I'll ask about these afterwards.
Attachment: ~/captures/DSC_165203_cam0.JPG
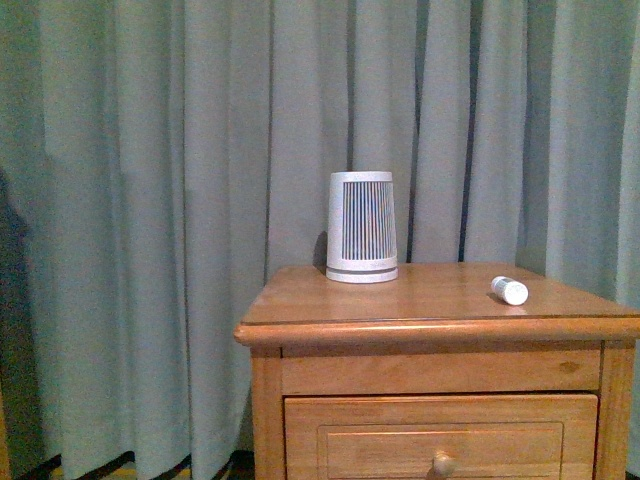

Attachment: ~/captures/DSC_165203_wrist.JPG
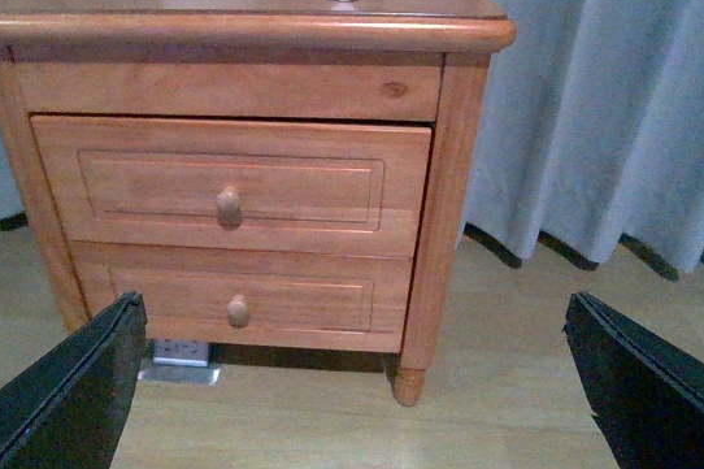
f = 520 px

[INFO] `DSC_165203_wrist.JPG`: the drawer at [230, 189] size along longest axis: 38.0 centimetres
